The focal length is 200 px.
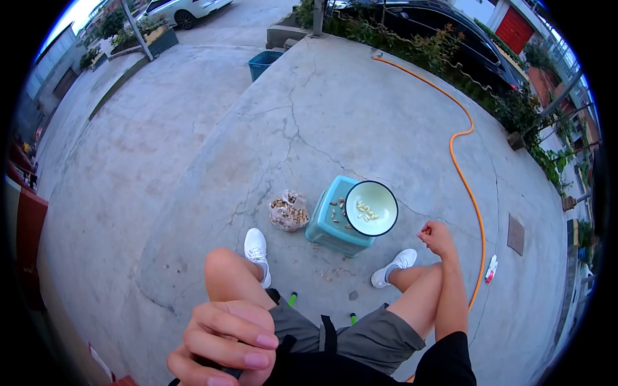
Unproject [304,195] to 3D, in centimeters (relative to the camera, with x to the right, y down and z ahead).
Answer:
(-0.8, 1.0, 100.1)

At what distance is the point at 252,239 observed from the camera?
88.7 centimetres

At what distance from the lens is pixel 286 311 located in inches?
18.17

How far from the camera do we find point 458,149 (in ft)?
3.765

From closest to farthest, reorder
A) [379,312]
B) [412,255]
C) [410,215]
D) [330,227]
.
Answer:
[379,312]
[330,227]
[412,255]
[410,215]

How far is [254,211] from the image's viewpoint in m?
0.992

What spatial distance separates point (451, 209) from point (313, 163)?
936 millimetres

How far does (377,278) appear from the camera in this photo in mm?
861

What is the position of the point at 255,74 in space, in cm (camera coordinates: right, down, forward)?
(-47.5, -111.4, 157.2)

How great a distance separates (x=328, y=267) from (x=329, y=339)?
0.479 metres

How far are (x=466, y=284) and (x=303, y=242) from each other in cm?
108.0

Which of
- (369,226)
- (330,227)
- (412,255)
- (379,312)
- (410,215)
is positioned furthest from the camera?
(410,215)

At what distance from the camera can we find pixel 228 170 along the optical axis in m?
1.065

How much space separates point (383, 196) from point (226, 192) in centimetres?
78.9

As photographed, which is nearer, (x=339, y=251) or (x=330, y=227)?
(x=330, y=227)

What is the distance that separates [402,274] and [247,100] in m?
1.388

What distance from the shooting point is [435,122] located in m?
1.271

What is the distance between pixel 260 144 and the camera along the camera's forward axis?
3.637ft

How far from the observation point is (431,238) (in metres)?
0.465

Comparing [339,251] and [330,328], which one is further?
[339,251]

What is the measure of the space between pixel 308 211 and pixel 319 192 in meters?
0.121

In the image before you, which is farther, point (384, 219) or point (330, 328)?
point (384, 219)

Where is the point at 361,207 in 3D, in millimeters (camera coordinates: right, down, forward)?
(199, 52, 708)
